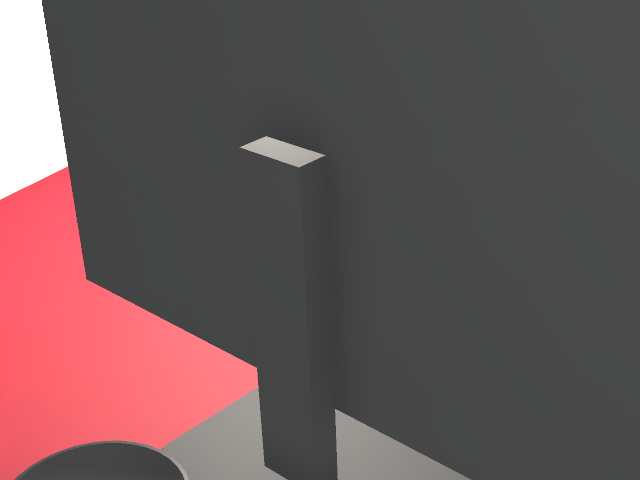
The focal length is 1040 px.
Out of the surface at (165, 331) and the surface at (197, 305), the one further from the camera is the surface at (165, 331).
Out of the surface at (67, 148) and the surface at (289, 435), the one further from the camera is the surface at (67, 148).
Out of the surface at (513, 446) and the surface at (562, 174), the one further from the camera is the surface at (513, 446).
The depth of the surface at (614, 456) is 60.6cm.
